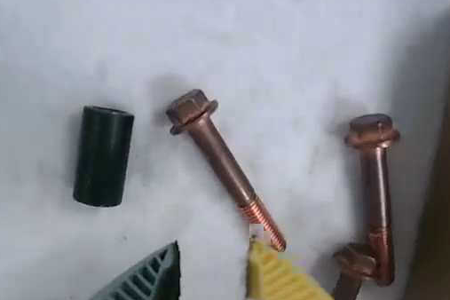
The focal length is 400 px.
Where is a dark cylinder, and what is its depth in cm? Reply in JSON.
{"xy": [105, 126], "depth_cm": 15.3}
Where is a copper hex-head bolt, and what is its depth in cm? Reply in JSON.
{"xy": [190, 112], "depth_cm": 15.7}
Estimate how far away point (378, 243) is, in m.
0.178
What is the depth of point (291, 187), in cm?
17.9
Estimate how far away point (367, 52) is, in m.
0.174
